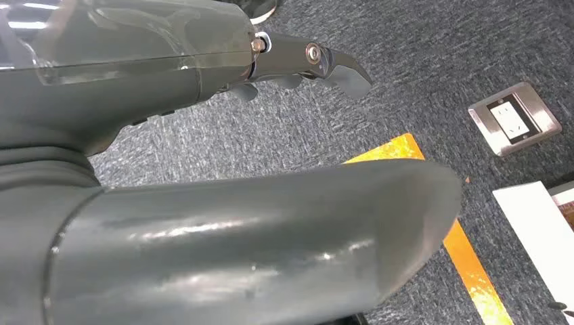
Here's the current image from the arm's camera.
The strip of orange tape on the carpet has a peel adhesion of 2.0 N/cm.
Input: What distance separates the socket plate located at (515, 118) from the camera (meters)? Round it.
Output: Somewhere near 0.69 m.
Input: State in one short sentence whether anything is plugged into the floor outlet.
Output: Nothing is plugged into the floor outlet.
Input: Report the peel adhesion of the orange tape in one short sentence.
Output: The orange tape has a peel adhesion of 2.0 N/cm.
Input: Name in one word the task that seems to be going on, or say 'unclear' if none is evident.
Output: Unclear
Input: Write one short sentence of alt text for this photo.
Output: A dark grey robotic gripper hovers above a grey carpeted floor marked with a strip of orange tape.
